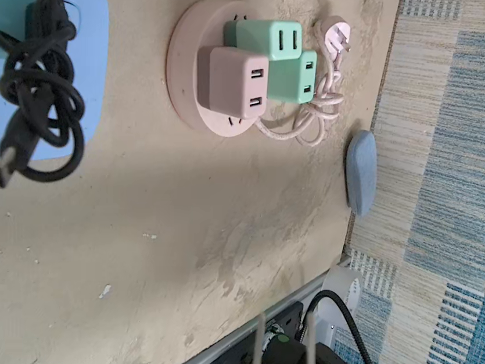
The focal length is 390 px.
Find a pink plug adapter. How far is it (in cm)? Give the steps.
Pixel: (232, 71)
Edges: (197, 80), (267, 85)
Span in the image = sqrt((267 - 197)^2 + (85 - 80)^2) = 70 px
True span ≈ 5.3 cm
Depth = focal length * true span / span in the image = 390 * 5.3 / 70 = 29.5 cm
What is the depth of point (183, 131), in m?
0.33
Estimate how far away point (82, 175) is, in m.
0.26
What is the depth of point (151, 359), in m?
0.38
